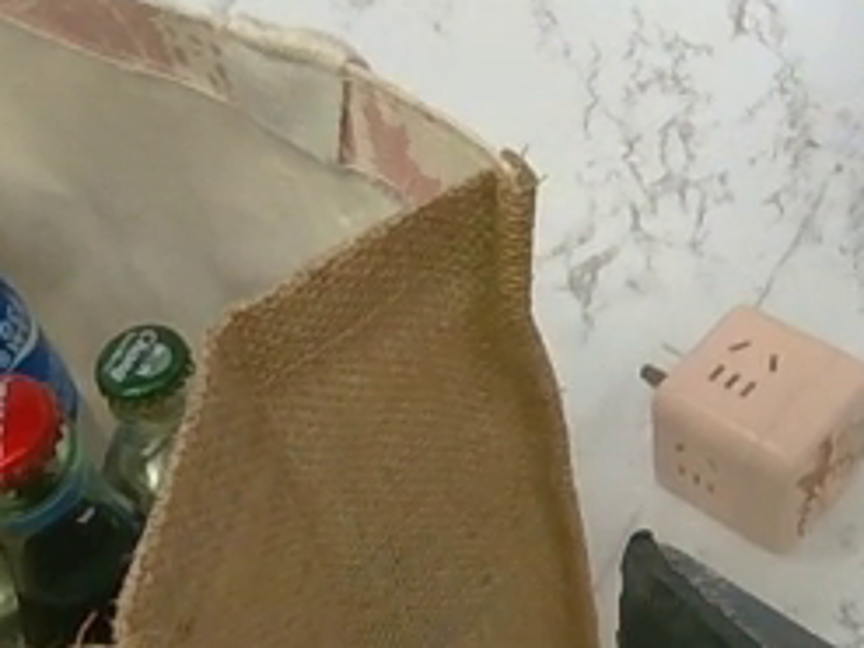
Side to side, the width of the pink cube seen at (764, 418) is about 7.5 centimeters.
